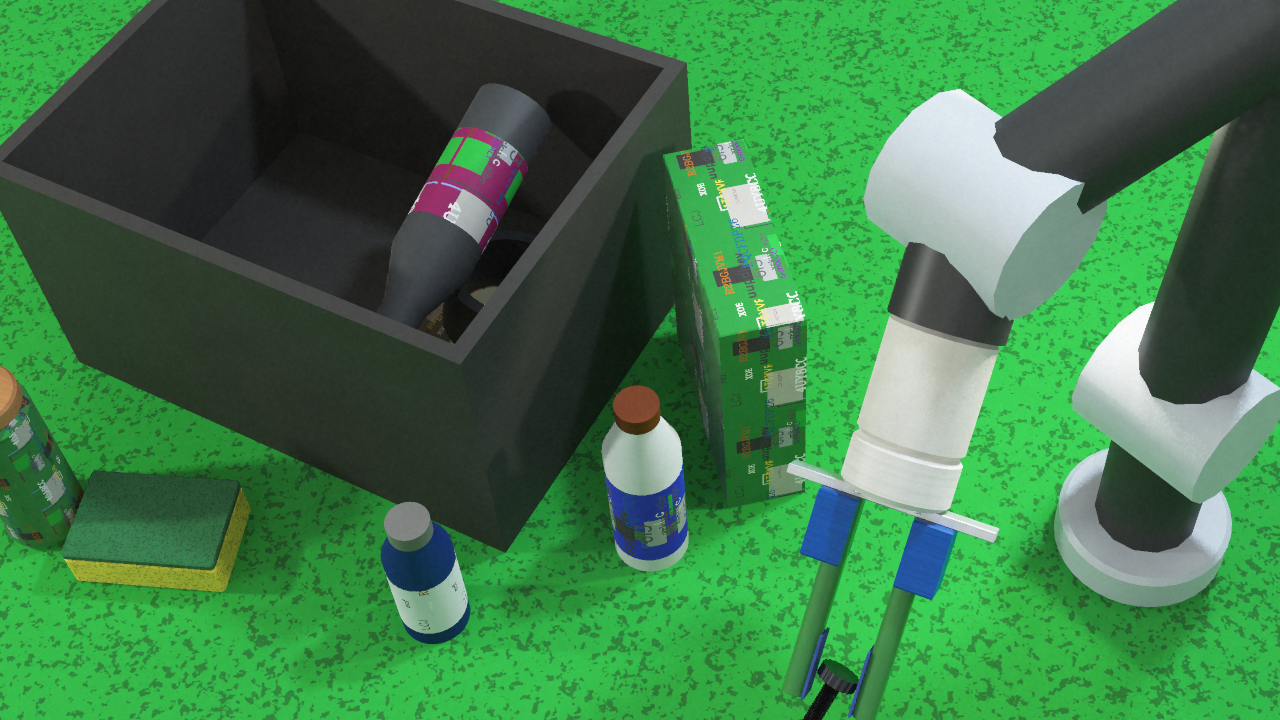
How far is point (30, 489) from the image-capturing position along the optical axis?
1215 mm

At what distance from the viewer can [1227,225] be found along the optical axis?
0.948m

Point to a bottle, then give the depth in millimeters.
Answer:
[424,575], 1135 millimeters

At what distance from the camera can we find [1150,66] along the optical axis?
867 mm

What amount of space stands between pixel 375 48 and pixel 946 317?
0.631 metres

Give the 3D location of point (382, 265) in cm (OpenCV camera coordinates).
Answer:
(-21.0, -7.7, 141.8)

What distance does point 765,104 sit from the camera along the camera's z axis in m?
1.508

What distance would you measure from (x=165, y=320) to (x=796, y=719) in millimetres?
524

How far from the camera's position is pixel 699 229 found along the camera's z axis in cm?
115.5

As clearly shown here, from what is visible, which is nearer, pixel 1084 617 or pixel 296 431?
pixel 1084 617

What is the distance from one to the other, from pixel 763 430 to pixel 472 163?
0.925 feet

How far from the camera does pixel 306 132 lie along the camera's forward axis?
1.519m

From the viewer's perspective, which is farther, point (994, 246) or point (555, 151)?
point (555, 151)

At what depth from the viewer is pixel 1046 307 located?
1349 millimetres

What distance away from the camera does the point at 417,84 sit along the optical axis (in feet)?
4.543

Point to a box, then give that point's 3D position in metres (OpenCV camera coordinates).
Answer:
(737, 321), at (0.062, -0.025, 1.105)

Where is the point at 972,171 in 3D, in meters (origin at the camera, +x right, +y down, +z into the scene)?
(0.173, -0.098, 0.903)

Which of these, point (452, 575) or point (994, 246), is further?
point (452, 575)

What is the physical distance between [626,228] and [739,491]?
0.204 m
